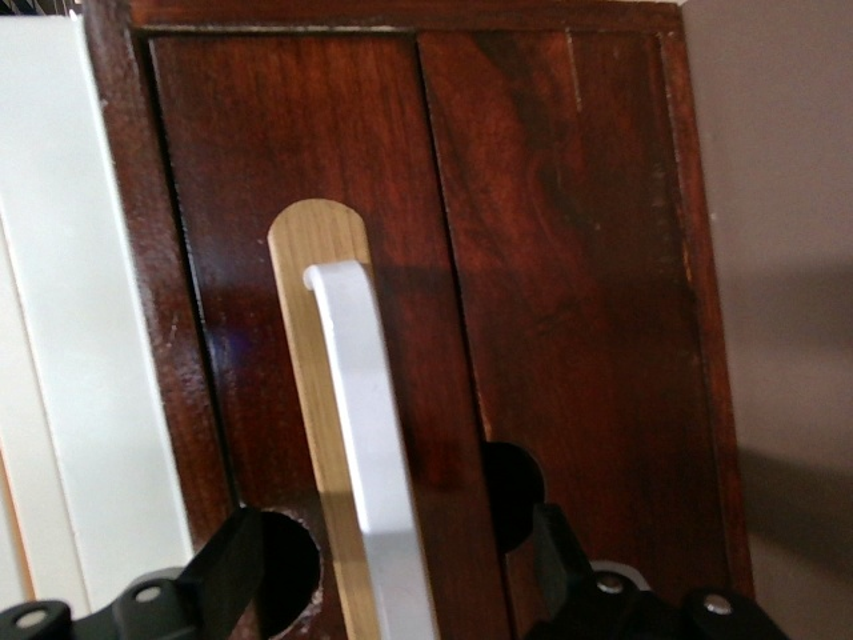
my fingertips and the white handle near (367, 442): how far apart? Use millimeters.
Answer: approx. 39 mm
